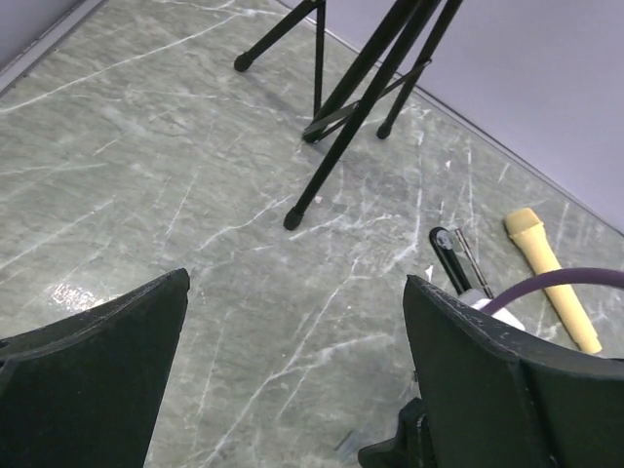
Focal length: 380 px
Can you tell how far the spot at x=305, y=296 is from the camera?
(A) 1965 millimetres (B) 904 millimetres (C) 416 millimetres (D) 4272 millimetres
(C)
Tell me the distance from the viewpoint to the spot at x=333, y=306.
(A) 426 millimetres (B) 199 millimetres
(A)
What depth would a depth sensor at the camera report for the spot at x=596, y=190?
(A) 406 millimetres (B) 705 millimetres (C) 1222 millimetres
(B)
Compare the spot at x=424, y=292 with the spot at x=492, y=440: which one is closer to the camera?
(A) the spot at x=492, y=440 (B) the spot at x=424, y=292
(A)
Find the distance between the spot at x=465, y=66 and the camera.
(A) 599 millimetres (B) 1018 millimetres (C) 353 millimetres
(A)
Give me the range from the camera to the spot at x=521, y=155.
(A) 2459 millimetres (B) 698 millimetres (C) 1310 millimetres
(B)
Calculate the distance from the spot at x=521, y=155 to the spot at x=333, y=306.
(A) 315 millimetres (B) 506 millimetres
(B)
